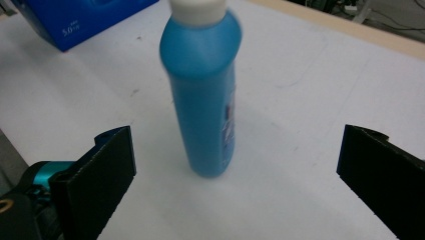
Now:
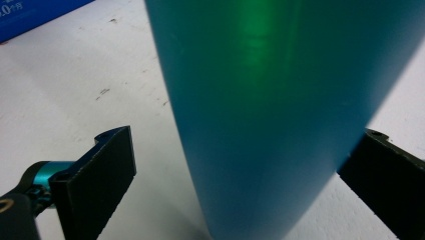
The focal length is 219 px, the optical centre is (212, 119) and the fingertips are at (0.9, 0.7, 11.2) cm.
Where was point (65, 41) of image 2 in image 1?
[106, 52]
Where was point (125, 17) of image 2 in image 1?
[148, 36]
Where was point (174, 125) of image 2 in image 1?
[177, 120]
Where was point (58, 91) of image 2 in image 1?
[106, 89]
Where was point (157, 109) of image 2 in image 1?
[168, 105]
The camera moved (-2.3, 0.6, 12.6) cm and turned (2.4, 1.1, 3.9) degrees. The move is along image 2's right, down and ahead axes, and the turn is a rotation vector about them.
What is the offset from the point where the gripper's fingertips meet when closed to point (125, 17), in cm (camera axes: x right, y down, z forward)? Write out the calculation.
Same point in image 1: (148, 36)
Lens distortion: small
Without the rotation = (148, 36) rotated by (-2.4, -1.1, -3.9) degrees = (139, 50)
Parallax in y = 50 - 17 = 33 px
Pixels from centre = 50 - 119 = -69 px
Depth = (focal length * move down - pixels from centre * move ahead) / parallax = (219 * 0.6 - (-69) * 12.6) / 33 = (131.4 - (-869.4)) / 33 = 1000.8 / 33 = 30.3 cm
Right of the camera ~ -12.1 cm
Down from the camera ~ -14.3 cm
Offset = (right, down, depth) - fingertips = (-12.1, -14.3, 30.3) - (0.9, 0.7, 11.2) = (-13.0, -15.0, 19.1) cm
Would the fingertips close on that exact spot? no
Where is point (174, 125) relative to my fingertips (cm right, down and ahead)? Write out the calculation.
Same point in image 1: (177, 120)
Lens distortion: small
Without the rotation = (177, 120) rotated by (-2.4, -1.1, -3.9) degrees = (173, 132)
Parallax in y = 132 - 125 = 7 px, too small to triangulate
Depth by eye ~ 17.8 cm
Right of the camera = (x - centre x) * depth / focal length = (174 - 212) * 17.8 / 219 = -3.1 cm
Down from the camera = (y - centre y) * depth / focal length = (125 - 119) * 17.8 / 219 = 0.5 cm
Offset = (right, down, depth) - fingertips = (-3.1, 0.5, 17.8) - (0.9, 0.7, 11.2) = (-4.0, -0.2, 6.6) cm
Would the fingertips close on that exact spot? no
